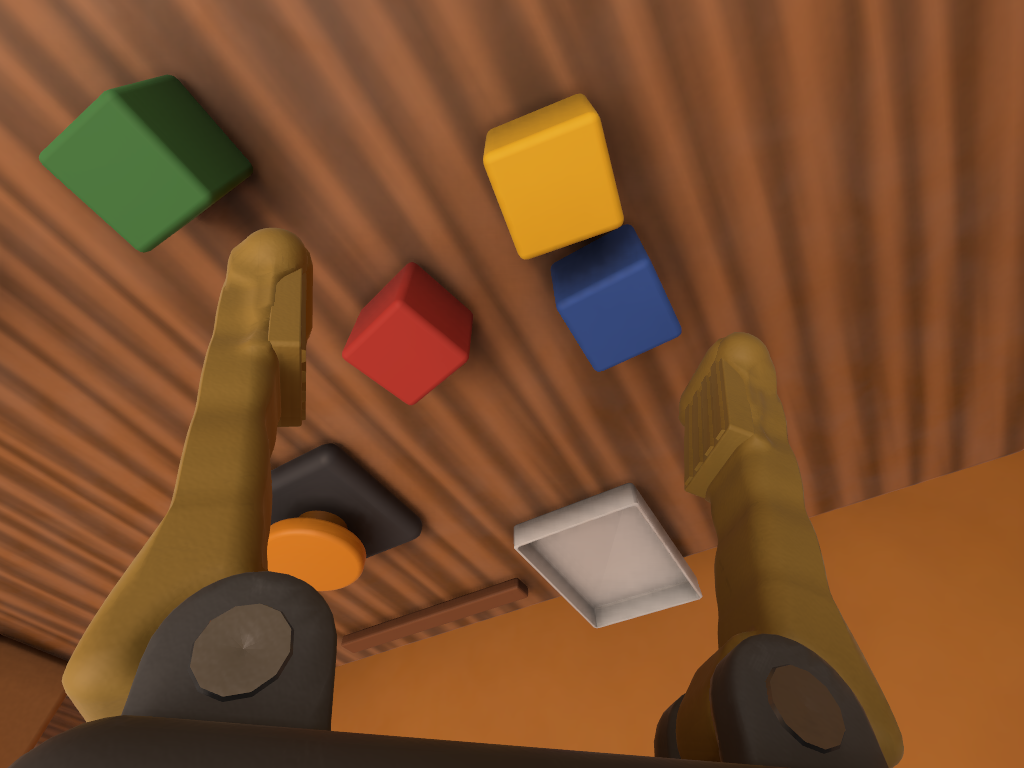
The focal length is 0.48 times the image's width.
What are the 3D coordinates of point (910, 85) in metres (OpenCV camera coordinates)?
(0.185, -0.138, 0.237)

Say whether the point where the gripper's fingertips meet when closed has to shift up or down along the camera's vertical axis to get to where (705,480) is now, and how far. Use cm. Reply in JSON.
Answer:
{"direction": "down", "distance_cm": 3.6}

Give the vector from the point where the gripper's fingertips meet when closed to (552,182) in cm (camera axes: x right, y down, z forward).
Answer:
(1.6, -7.0, 7.9)

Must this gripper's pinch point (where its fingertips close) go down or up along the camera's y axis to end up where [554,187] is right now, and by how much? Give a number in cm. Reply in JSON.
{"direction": "up", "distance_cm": 6.8}

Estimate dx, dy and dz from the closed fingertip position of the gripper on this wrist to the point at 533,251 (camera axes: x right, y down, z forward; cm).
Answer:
(0.9, -4.6, 9.8)

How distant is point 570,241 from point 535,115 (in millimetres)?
59

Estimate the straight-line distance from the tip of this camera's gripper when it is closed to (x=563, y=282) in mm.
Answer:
136

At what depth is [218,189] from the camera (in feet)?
0.735

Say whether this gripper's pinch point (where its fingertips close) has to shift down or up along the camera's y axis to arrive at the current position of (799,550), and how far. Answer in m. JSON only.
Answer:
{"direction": "down", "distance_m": 0.042}

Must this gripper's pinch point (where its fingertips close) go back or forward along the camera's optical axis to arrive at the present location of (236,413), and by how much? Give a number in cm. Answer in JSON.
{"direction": "back", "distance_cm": 5.6}

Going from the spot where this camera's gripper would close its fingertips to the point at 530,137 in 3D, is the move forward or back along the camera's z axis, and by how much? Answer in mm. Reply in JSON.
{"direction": "forward", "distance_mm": 70}

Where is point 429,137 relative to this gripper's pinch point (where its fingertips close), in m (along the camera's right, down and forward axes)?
(-0.041, -0.106, 0.114)

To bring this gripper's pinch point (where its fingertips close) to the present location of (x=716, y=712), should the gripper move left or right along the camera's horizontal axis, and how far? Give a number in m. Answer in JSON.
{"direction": "right", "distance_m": 0.025}

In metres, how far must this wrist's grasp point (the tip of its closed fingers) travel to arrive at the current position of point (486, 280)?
0.168

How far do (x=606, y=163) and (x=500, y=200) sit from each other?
4.6 cm

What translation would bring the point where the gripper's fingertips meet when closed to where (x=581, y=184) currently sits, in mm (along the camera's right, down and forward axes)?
(29, -69, 79)

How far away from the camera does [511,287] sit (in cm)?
29.9

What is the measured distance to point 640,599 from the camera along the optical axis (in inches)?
19.60

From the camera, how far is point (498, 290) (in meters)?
0.300
